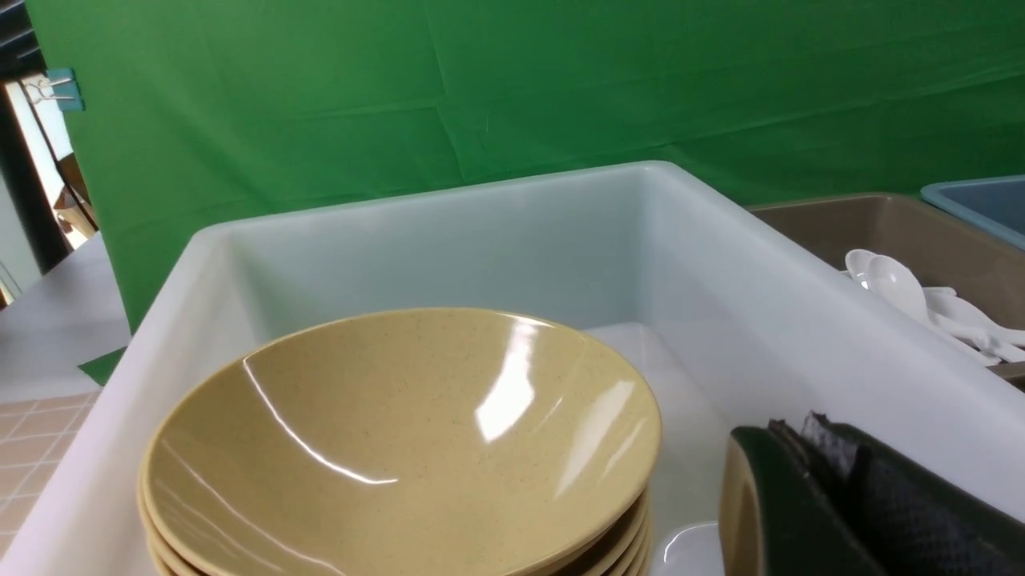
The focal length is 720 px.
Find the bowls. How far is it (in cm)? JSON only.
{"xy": [399, 432], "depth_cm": 41.2}
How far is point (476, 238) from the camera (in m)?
0.623
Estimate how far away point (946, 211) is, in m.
0.644
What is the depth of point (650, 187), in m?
0.620
